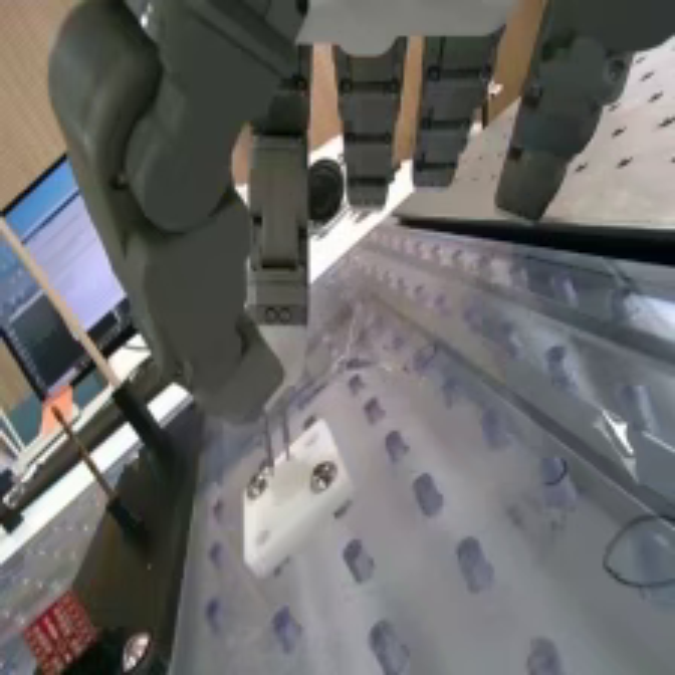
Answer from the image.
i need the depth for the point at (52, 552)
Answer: 29.4 cm
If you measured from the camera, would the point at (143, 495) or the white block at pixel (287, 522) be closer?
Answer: the white block at pixel (287, 522)
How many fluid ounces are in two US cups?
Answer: 16 fluid ounces
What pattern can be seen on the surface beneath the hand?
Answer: It has rows of dark, roundish spots that look like holes.
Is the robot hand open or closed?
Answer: Partly open, with thumb and index finger pinched together
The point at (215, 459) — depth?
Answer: 22.9 cm
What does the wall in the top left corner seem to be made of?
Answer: Wood or wood-look panels
